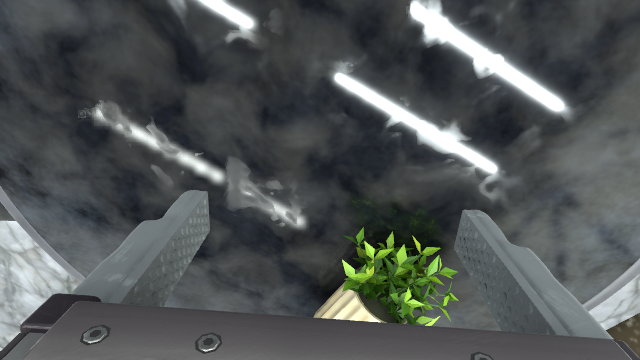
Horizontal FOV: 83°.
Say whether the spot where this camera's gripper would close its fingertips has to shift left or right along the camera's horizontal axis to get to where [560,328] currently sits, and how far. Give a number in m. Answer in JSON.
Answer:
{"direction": "right", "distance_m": 0.056}

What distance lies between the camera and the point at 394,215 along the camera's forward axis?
0.30 m

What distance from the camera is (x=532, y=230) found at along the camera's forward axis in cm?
29.3

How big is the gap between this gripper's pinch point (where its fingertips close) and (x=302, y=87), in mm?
116

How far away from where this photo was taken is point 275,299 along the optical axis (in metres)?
0.38

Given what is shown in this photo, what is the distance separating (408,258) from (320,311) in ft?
0.34

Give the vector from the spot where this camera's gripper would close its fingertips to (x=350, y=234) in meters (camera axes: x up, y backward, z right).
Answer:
(-0.029, -0.153, 0.020)

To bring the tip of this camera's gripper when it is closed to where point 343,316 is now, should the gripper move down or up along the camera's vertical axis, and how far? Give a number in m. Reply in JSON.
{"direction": "down", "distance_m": 0.098}

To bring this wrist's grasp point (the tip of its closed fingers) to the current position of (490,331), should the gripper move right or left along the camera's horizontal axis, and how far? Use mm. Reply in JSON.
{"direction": "right", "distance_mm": 29}

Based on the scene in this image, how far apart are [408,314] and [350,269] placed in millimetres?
64

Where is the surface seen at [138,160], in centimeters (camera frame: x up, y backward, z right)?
(1.6, -29.3, -14.6)

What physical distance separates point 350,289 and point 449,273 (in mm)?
81

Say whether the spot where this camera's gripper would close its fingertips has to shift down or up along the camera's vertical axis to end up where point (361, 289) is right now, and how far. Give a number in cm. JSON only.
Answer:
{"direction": "down", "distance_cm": 6.7}

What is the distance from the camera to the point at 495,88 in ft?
0.76

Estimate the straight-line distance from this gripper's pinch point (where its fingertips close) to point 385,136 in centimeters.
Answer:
11.6

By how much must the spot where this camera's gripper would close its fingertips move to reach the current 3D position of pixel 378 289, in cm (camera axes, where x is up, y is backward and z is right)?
(-6.7, -11.8, 3.9)

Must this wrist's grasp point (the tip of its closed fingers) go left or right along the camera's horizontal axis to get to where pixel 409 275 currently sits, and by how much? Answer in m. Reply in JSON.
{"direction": "right", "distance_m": 0.066}

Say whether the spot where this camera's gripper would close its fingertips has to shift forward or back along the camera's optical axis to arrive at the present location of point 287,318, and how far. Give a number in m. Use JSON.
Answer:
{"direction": "back", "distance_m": 0.089}

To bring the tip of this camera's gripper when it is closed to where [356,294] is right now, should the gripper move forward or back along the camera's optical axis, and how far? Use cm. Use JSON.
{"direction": "forward", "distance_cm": 13.3}

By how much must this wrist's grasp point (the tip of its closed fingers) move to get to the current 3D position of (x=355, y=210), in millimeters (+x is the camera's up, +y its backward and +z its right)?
(-7, -137, 23)
